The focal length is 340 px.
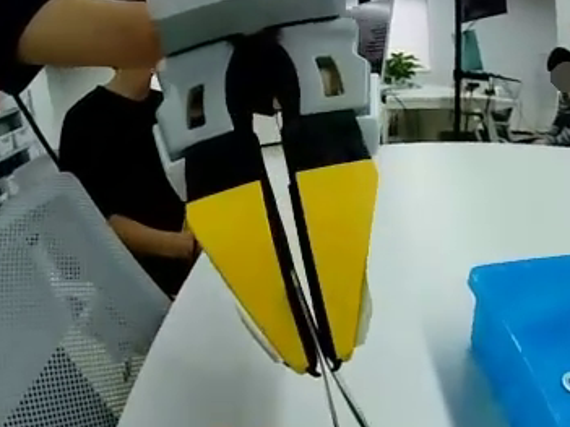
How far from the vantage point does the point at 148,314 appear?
0.927 ft

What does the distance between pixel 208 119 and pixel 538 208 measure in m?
0.404

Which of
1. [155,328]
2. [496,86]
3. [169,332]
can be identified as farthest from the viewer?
[496,86]

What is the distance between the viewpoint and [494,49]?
3408 millimetres

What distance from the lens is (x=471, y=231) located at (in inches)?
12.29

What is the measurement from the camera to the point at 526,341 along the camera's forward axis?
164 mm

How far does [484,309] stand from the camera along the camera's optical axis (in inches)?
5.90

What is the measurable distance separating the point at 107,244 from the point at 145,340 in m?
0.090

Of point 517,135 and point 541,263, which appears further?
point 517,135

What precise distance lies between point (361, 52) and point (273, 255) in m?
0.857

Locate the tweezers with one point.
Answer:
(335, 401)

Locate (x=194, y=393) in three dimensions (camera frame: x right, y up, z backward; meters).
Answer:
(-0.063, -0.108, -0.191)

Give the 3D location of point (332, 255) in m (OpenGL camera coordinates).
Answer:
(0.011, -0.009, -0.076)

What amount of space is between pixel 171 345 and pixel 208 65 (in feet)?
0.654

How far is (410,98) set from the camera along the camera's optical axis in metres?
1.975

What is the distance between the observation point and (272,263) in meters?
0.077

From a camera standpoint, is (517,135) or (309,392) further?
(517,135)

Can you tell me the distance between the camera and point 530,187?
40.3cm
